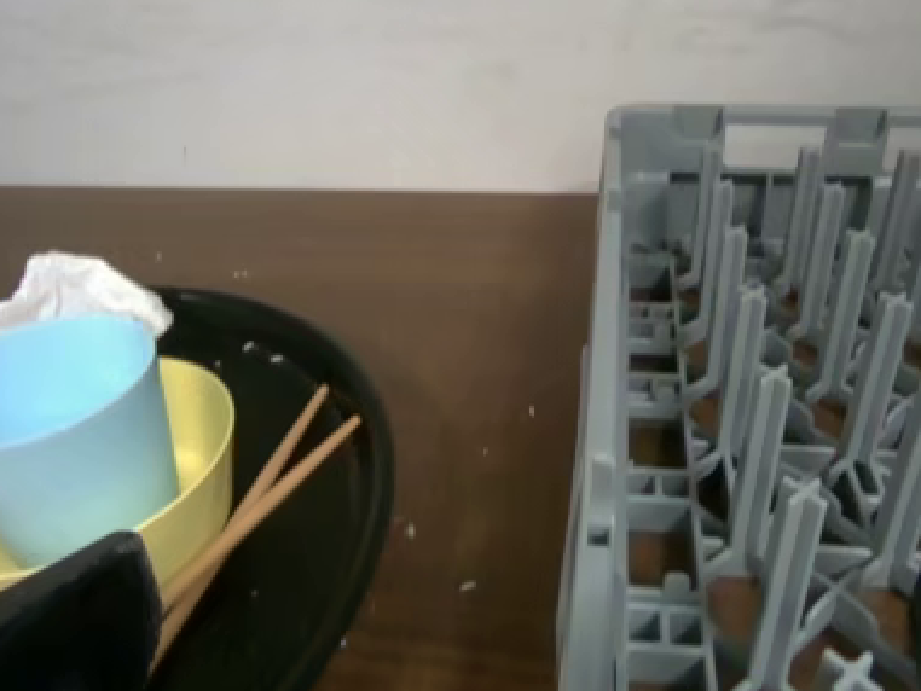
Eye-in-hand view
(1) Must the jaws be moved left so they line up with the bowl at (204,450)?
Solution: Yes.
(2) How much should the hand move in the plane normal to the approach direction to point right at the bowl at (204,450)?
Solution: Left by 0.129 m, then down by 0.119 m.
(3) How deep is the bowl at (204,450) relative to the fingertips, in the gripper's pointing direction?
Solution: Around 0.187 m.
